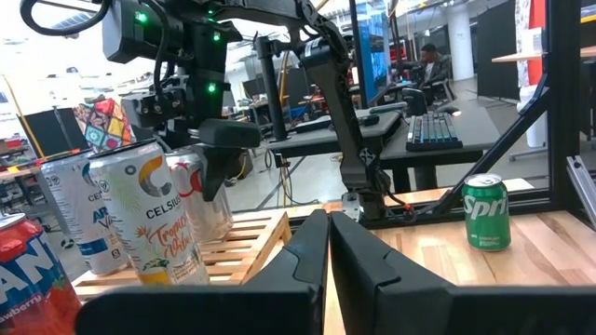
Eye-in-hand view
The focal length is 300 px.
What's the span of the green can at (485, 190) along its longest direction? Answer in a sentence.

Measured end to end, the green can at (485, 190) is approximately 128 millimetres.

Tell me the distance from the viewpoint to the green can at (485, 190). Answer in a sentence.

From the lens, the green can at (485, 190) is about 479 millimetres away.

